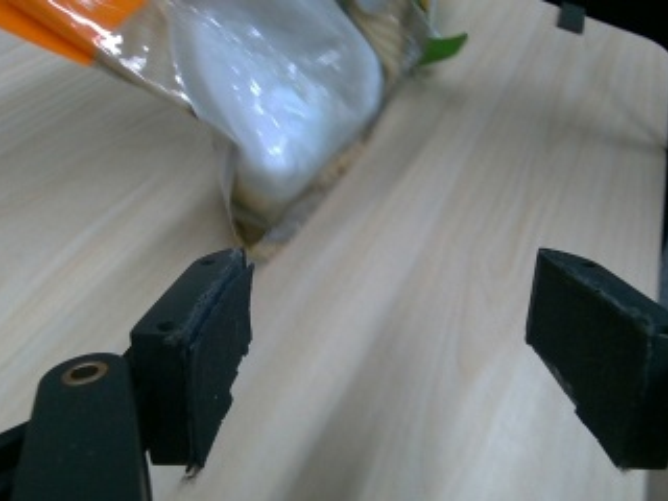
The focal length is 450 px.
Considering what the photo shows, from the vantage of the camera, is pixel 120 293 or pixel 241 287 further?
pixel 120 293

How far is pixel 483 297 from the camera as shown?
19.0cm

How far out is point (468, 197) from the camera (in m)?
0.225

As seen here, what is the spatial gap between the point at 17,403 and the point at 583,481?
188mm

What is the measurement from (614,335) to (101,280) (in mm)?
170

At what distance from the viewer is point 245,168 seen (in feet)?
0.480

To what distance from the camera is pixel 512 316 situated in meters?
0.186

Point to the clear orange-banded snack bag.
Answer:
(274,94)

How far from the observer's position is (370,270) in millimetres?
192

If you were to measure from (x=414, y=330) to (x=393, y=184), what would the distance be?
0.079 m

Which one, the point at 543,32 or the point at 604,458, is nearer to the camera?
the point at 604,458

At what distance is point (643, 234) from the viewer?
22.3 centimetres

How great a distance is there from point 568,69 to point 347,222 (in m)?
0.224

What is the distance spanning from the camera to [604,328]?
0.077 m

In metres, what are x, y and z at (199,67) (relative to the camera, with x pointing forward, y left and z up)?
(0.137, 0.040, 0.055)

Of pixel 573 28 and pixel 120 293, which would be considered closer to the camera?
pixel 120 293

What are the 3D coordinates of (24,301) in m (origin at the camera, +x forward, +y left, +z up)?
(0.167, 0.112, -0.019)

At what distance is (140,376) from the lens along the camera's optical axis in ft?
0.231
